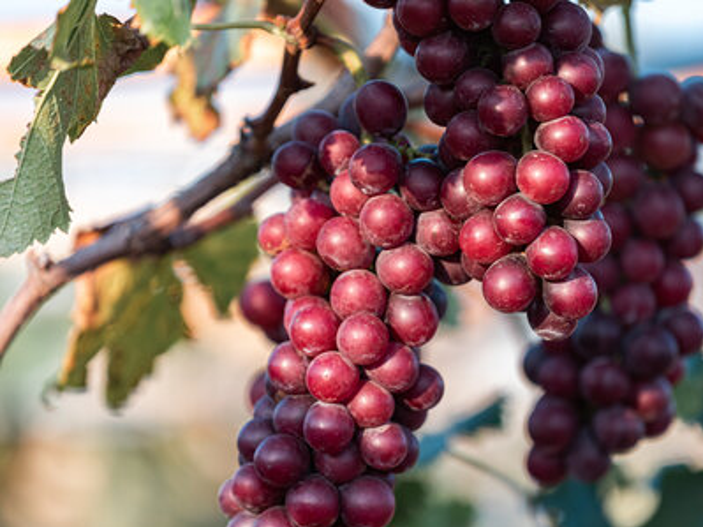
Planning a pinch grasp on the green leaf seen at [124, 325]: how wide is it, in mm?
about 48 millimetres
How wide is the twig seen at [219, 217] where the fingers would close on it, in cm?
about 0.7 centimetres
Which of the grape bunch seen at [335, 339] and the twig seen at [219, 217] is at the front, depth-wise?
the grape bunch
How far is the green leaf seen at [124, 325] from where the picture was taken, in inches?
about 27.6 inches
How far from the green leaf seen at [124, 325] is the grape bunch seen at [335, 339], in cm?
about 20.3 centimetres
